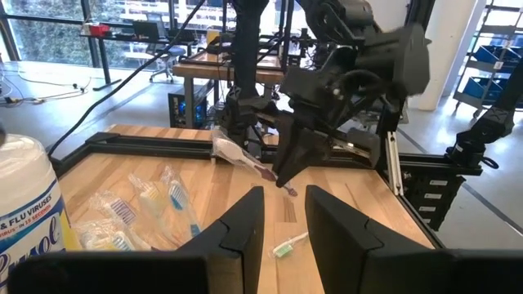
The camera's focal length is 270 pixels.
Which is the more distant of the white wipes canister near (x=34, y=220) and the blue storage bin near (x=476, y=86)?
The blue storage bin is further.
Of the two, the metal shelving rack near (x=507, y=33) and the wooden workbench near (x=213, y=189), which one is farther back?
I think the metal shelving rack.
